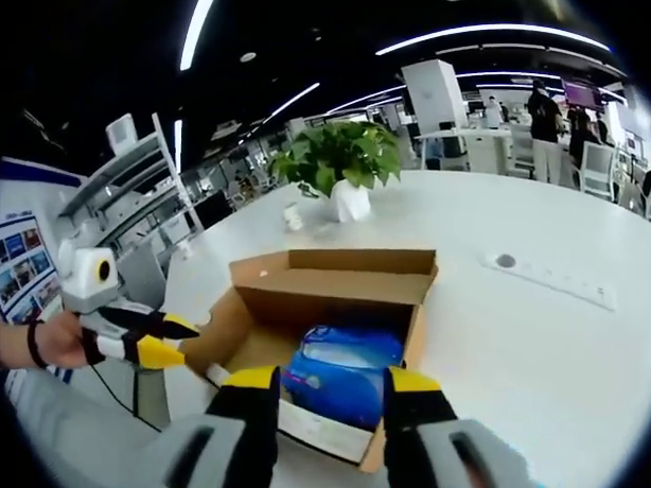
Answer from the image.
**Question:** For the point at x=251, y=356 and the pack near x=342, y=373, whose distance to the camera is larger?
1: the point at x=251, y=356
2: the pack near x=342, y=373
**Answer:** 1

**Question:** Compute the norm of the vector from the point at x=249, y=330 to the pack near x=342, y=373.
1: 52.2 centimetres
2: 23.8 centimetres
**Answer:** 2

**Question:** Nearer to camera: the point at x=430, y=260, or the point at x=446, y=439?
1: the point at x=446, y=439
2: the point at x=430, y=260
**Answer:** 1

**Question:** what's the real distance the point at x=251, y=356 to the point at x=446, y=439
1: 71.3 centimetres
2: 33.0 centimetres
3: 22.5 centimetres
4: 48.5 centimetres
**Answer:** 2

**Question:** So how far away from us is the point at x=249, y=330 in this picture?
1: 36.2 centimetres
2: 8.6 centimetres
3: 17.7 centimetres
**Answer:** 1

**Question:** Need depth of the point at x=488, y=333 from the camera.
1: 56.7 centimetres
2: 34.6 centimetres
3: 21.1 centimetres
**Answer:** 3

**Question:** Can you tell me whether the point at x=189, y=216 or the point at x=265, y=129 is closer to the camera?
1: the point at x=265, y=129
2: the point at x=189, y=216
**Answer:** 2

